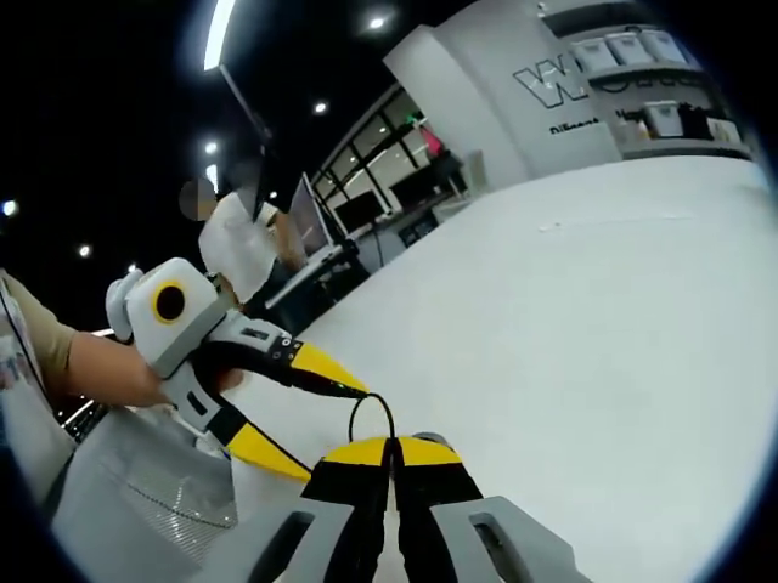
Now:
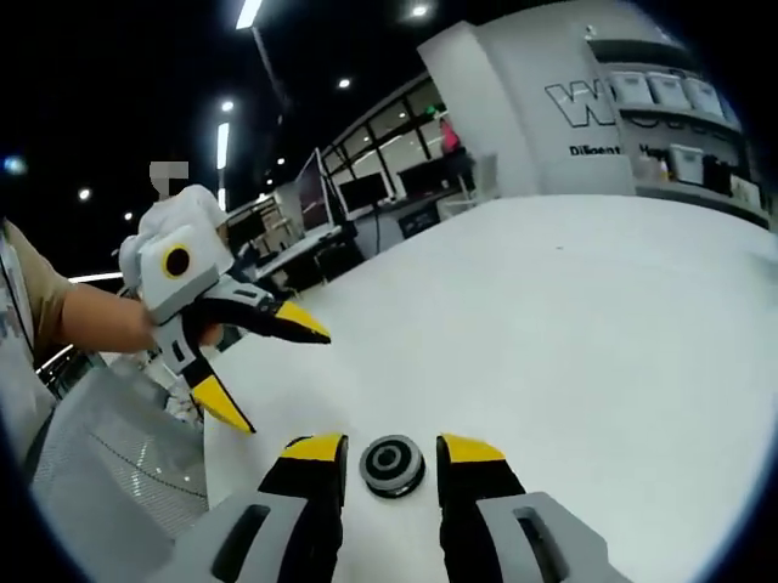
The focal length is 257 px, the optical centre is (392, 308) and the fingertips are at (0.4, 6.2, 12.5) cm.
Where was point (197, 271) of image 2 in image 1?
[196, 311]
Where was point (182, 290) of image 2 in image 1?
[183, 336]
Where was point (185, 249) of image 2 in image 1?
[177, 286]
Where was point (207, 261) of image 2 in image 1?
[205, 298]
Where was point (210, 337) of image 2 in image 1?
[228, 381]
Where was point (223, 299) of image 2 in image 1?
[230, 342]
